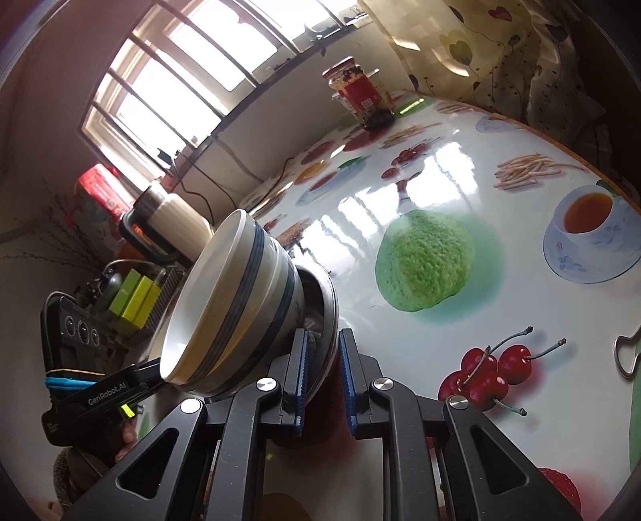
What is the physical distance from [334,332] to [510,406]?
9.5cm

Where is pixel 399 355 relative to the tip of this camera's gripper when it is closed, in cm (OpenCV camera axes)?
(4.2, 0.9, -0.4)

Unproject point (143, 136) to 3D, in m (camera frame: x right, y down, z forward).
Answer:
(-0.588, -0.453, 0.568)

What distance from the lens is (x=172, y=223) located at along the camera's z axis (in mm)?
498

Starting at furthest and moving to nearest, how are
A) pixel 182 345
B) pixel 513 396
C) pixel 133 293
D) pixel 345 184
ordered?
1. pixel 133 293
2. pixel 345 184
3. pixel 182 345
4. pixel 513 396

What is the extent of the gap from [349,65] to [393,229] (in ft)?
1.000

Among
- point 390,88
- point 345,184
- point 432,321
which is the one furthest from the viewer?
point 390,88

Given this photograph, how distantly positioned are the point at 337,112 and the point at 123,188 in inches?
30.00

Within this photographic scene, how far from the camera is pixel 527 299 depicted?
91 millimetres

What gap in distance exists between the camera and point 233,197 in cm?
72.2

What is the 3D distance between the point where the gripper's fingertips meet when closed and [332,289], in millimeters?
28

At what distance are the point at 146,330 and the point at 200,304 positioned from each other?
54.3 cm

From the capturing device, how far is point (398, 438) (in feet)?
0.168

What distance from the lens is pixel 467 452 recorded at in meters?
0.042

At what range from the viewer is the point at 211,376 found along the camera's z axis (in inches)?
3.87

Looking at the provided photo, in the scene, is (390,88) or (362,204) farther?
(390,88)

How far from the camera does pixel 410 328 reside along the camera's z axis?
0.131 m

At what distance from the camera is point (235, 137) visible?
1.948 feet

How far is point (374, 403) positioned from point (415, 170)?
0.721 feet

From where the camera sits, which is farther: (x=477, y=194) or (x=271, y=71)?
(x=271, y=71)

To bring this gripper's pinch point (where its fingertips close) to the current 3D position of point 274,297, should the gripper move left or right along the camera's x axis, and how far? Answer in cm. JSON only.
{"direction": "left", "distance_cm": 2.1}

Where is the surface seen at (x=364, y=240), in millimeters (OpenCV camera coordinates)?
(37, -27, 206)

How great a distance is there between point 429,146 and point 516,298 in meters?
0.204

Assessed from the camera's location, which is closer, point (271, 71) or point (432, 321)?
point (432, 321)

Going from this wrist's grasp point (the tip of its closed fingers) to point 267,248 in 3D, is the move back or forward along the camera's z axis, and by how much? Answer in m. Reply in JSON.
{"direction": "back", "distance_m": 0.020}

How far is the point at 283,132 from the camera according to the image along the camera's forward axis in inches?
22.98

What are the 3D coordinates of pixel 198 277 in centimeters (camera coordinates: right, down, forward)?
(-9.5, 0.4, 17.7)
